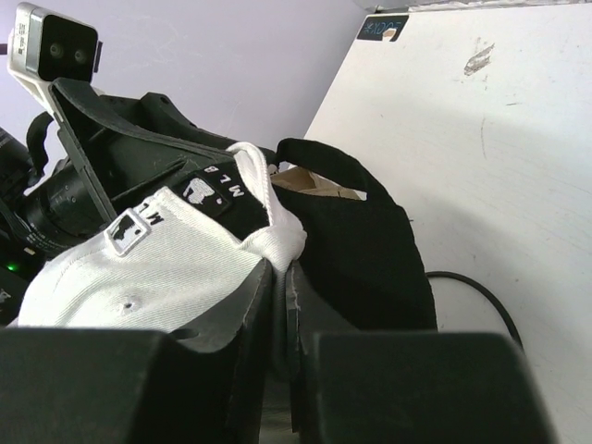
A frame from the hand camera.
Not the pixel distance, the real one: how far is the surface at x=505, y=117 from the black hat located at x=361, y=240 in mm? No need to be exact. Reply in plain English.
Straight line: 237 millimeters.
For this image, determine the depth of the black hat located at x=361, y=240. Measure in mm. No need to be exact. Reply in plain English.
Somewhere near 143 millimeters.
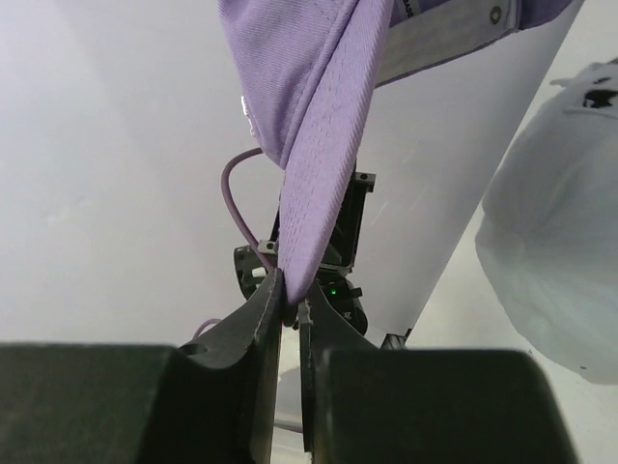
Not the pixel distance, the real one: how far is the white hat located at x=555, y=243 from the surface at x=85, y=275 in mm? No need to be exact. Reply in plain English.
Straight line: 803 millimeters.
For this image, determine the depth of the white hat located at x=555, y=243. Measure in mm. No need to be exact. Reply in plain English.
Somewhere near 183 millimeters.
